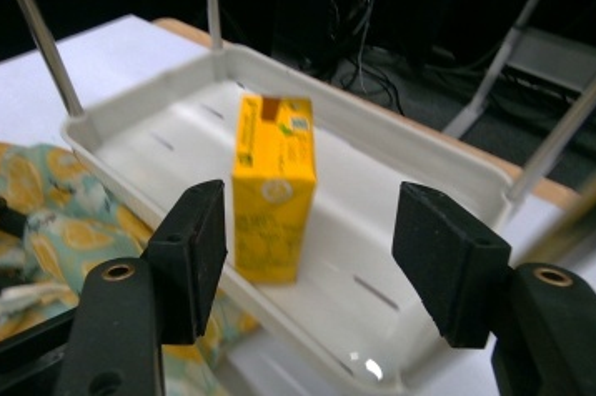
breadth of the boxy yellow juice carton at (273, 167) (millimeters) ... 38
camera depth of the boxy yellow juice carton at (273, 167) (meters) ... 0.172
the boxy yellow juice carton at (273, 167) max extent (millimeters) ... 115
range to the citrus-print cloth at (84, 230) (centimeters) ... 22.2
